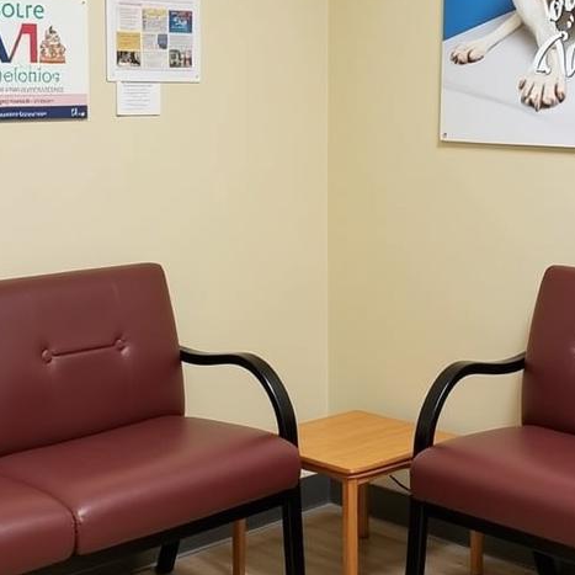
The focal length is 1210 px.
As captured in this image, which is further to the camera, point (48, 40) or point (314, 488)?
point (314, 488)

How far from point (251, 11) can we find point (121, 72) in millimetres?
556

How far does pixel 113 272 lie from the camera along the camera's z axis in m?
3.37

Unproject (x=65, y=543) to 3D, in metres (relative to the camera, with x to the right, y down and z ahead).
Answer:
(-0.48, 0.55, 2.67)

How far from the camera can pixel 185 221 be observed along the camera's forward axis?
147 inches

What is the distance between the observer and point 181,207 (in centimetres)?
372

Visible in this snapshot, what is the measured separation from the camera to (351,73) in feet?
13.2

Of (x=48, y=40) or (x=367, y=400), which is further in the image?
(x=367, y=400)

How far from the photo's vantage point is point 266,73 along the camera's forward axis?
390 centimetres

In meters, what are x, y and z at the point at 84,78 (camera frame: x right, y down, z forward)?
(-0.58, -0.59, 3.40)

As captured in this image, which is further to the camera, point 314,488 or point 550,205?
point 314,488

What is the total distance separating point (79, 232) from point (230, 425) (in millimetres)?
711

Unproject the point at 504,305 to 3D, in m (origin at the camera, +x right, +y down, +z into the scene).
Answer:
(0.66, 0.05, 3.73)

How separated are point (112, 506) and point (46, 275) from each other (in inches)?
31.5

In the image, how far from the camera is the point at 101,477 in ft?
9.32

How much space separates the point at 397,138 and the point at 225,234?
64cm

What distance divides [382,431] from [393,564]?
1.30 ft

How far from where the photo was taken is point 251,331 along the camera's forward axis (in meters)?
3.98

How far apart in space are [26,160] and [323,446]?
120cm

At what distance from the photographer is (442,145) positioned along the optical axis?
12.5 ft

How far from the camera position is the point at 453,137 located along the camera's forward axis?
3.76m
